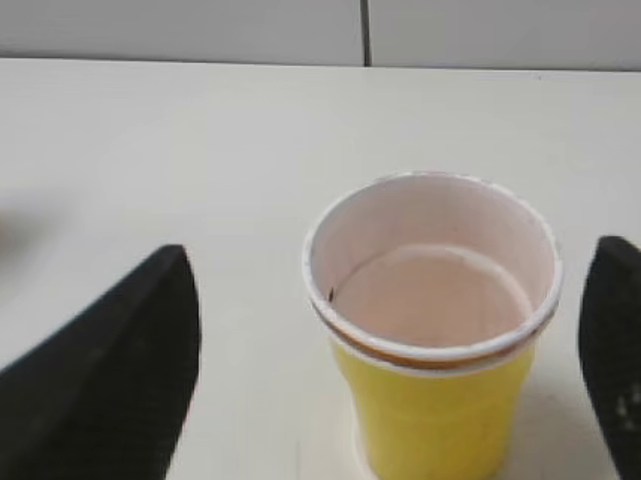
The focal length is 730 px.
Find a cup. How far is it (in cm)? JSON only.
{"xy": [435, 271], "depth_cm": 23.8}
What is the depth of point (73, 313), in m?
0.299
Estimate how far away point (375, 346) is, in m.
0.175
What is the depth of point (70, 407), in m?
0.076
